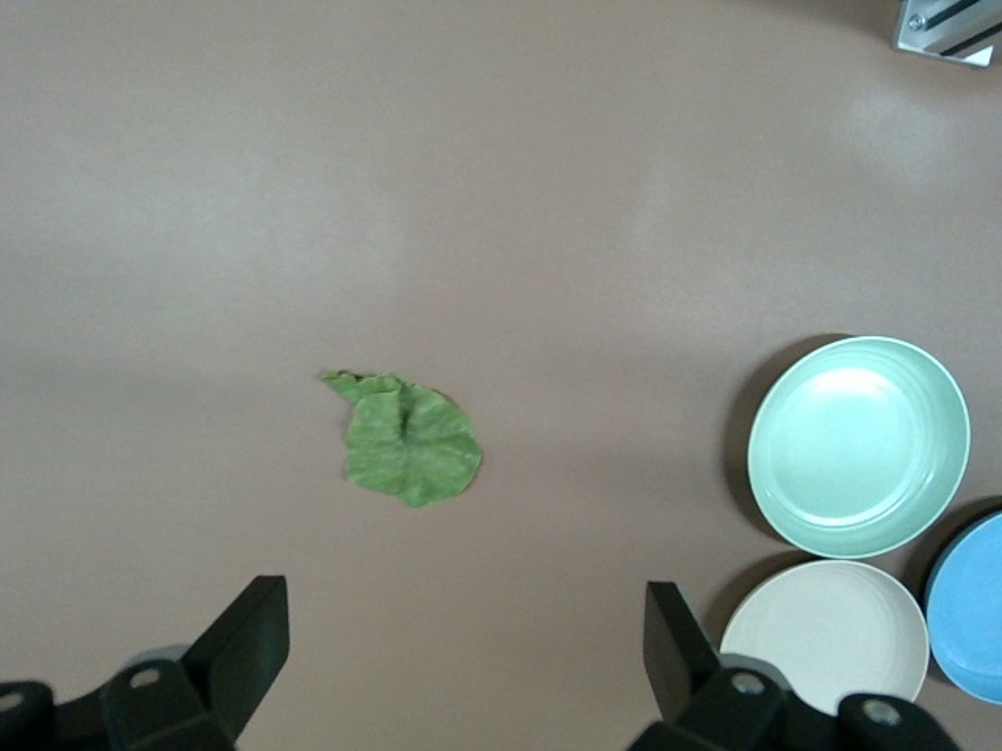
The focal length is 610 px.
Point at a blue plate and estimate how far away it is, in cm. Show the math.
Location: (965, 582)
Edges: (964, 534), (964, 689)
Apparent span = 689 − 534 = 155 px
Physical span ≈ 14.9 cm
Depth = focal length × physical span / apparent span = 610 × 14.9 / 155 = 58.6 cm
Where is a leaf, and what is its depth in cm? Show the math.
Location: (415, 452)
Edges: (374, 488), (416, 385)
Apparent span = √((416 − 374)² + (488 − 385)²) = 111 px
Physical span ≈ 9.6 cm
Depth = focal length × physical span / apparent span = 610 × 9.6 / 111 = 52.8 cm
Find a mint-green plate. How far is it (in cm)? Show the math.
Location: (861, 431)
Edges: (756, 498), (962, 395)
Apparent span = √((962 − 756)² + (498 − 395)²) = 230 px
Physical span ≈ 20.2 cm
Depth = focal length × physical span / apparent span = 610 × 20.2 / 230 = 53.6 cm
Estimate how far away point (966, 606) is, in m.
0.563
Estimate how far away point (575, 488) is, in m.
0.536
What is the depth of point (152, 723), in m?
0.094
